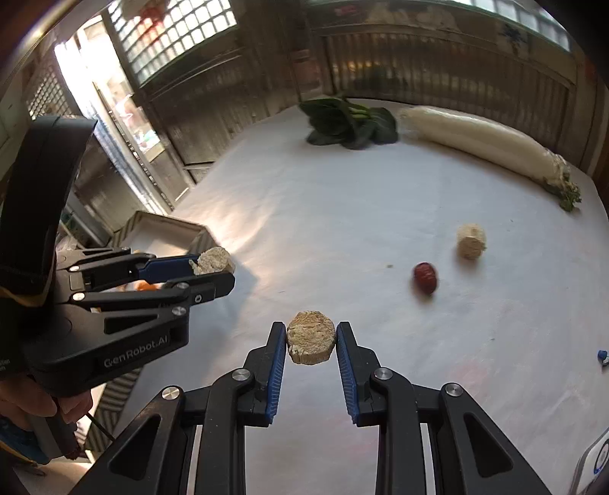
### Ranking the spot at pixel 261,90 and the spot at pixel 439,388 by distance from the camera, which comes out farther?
spot at pixel 261,90

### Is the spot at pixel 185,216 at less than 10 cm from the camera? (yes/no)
No

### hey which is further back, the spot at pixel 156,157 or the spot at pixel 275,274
spot at pixel 156,157

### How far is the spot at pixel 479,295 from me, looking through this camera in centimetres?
16.8

